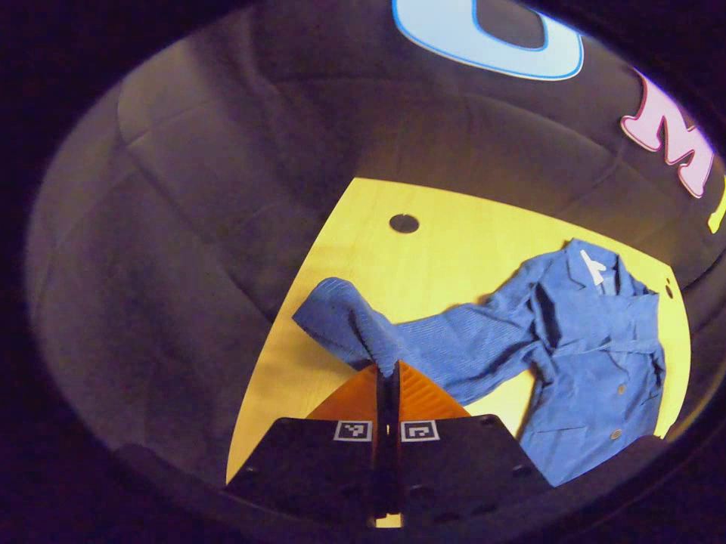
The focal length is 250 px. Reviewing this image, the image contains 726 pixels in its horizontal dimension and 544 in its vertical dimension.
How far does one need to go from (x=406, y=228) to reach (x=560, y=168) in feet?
1.08

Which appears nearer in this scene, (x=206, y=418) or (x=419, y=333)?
(x=419, y=333)

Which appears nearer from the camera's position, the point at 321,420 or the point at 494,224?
the point at 321,420

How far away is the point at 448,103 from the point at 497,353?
41.8 centimetres

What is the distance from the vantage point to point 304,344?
316mm

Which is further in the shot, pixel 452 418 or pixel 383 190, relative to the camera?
pixel 383 190

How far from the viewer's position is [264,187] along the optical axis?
1.531ft

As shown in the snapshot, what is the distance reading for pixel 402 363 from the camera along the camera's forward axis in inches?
5.24

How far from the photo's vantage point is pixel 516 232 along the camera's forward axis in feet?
1.32

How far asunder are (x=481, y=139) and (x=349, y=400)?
1.405 ft

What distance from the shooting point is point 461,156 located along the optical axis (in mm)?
355

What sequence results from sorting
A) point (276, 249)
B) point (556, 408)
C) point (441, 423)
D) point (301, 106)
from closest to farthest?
point (441, 423)
point (556, 408)
point (301, 106)
point (276, 249)

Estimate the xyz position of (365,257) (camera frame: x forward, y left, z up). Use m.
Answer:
(0.398, -0.004, 0.028)

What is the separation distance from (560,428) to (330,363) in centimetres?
35.1

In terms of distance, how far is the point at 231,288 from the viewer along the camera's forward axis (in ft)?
1.72

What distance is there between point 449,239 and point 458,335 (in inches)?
7.76

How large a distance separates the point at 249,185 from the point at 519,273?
54.8 centimetres

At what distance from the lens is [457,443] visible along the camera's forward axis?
0.06 m

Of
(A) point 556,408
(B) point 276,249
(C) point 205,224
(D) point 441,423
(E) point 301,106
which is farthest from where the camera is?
(B) point 276,249

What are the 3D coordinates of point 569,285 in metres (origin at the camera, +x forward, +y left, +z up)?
(0.323, -0.375, -0.023)

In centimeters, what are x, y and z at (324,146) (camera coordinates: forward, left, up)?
(39.3, 7.8, 26.4)

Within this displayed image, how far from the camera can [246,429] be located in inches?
9.65

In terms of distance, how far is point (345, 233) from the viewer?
1.411ft
